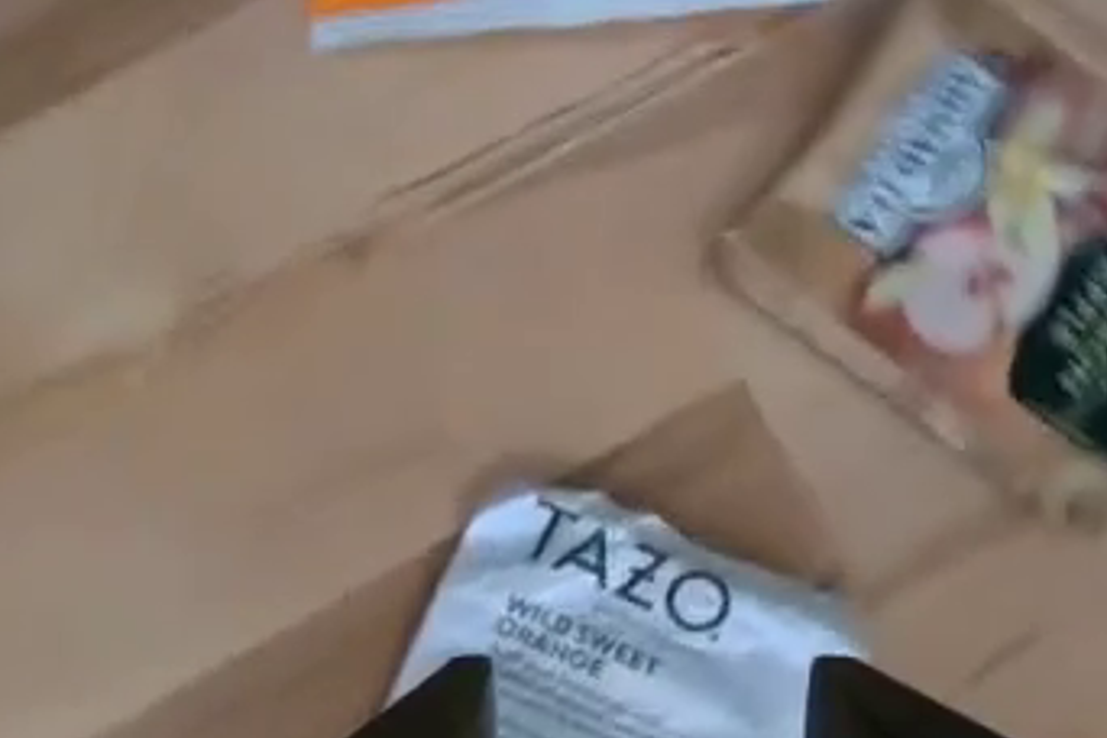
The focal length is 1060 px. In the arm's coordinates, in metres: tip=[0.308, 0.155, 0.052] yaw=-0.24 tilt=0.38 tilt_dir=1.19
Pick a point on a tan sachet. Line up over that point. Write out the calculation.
Tan sachet: pixel (1021, 241)
Where the gripper would land: (619, 642)
Offset right in the image ~ 0.066 m
Offset up in the image ~ 0.064 m
Image right, in the arm's axes = (cos(yaw), sin(yaw)) = (cos(-0.24), sin(-0.24)) = (0.971, -0.238)
Image up, in the arm's axes = (-sin(yaw), cos(yaw)) = (0.238, 0.971)
Move = offset right * image right + offset up * image up = 0.066 * (0.971, -0.238) + 0.064 * (0.238, 0.971) = (0.079, 0.046) m
New position = tip + move = (0.308, 0.155) + (0.079, 0.046) = (0.387, 0.201) m
Length of the move = sqrt(0.079**2 + 0.046**2) = 0.091 m
Already lined up (within 0.02 m)? 0.091 >= 0.02, so no
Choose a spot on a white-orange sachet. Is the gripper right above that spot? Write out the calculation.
White-orange sachet: pixel (616, 710)
Where the gripper would land: (619, 642)
Offset right in the image ~ 0.000 m
Offset up in the image ~ -0.011 m
Image right, in the arm's axes = (cos(yaw), sin(yaw)) = (cos(-0.24), sin(-0.24)) = (0.971, -0.238)
Image up, in the arm's axes = (-sin(yaw), cos(yaw)) = (0.238, 0.971)
Move = offset right * image right + offset up * image up = 0.000 * (0.971, -0.238) + (-0.011) * (0.238, 0.971) = (-0.003, -0.011) m
New position = tip + move = (0.308, 0.155) + (-0.003, -0.011) = (0.305, 0.144) m
Length of the move = sqrt((-0.003)**2 + (-0.011)**2) = 0.011 m
Lined up (within 0.02 m)? 0.011 < 0.02, so yes
